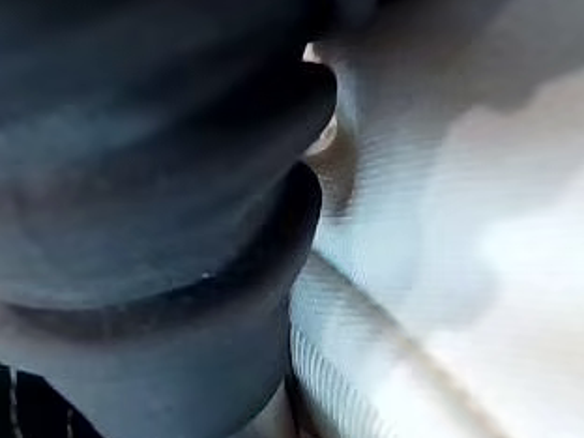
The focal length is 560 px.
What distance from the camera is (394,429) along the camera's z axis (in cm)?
7.2

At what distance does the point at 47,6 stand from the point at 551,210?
0.056 metres

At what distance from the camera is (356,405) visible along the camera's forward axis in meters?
0.076

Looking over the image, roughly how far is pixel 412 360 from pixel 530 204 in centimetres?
2.5

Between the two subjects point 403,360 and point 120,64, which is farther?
point 403,360

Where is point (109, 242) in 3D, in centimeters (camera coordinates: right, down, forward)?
(-1.8, 0.3, 5.8)

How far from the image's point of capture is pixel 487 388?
6.8 cm

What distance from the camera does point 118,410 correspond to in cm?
6.8

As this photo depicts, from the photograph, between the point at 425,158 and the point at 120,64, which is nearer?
the point at 120,64

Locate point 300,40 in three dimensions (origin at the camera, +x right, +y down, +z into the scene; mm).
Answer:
(1, -19, 63)

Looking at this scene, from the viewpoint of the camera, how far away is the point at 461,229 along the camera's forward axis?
0.071m

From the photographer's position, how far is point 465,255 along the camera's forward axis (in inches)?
2.76

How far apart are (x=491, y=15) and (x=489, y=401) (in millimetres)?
47

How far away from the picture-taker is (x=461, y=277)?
0.070 meters

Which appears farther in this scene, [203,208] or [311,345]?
[311,345]

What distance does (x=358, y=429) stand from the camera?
0.077m

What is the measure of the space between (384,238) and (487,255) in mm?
14

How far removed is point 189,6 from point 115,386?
4.1cm

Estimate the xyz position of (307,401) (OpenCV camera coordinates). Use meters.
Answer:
(0.002, 0.028, 0.084)

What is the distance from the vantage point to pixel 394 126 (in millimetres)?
74
